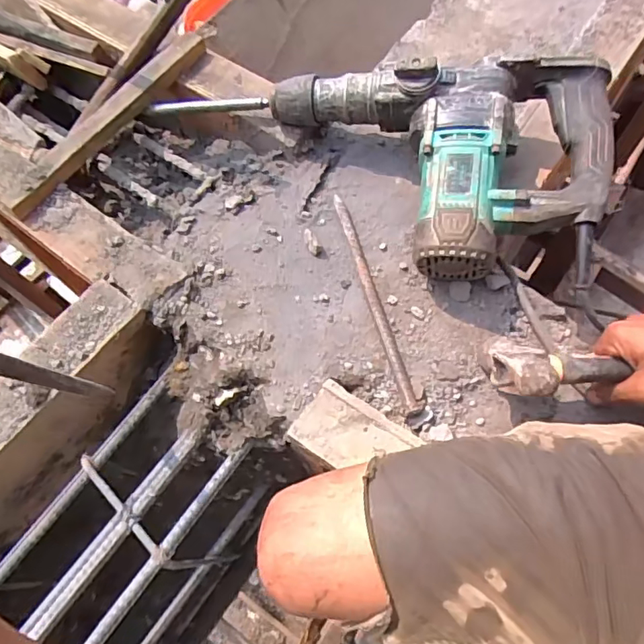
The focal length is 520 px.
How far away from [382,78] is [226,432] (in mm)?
411

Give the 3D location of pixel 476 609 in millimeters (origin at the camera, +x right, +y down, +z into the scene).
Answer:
(107, 198, 357)

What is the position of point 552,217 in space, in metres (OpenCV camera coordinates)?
(0.221, -0.100, 0.496)

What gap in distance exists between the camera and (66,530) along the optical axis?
0.623 m

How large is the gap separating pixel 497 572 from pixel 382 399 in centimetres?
20.1

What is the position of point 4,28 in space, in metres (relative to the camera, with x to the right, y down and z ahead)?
(-0.454, -0.420, 0.740)

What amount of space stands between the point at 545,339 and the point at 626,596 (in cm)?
26.6

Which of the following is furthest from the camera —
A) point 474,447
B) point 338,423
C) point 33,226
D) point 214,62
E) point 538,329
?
point 214,62

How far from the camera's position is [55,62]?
706mm

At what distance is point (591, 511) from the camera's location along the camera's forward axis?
1.147 ft

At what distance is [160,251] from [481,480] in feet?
1.355

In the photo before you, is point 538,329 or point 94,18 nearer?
point 538,329

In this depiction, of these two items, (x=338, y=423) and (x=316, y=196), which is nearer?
(x=338, y=423)

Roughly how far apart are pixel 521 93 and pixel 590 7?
0.283 m

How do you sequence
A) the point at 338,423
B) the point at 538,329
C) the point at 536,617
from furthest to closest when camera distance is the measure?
the point at 538,329, the point at 338,423, the point at 536,617

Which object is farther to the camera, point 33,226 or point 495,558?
point 33,226

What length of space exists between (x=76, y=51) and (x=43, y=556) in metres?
0.659

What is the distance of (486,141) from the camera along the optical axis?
1.667ft

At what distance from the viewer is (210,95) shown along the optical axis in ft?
2.166

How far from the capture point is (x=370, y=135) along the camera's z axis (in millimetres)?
641

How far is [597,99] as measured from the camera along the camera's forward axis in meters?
0.522

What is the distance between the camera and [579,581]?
0.340 meters

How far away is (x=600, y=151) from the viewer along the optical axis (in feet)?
1.642
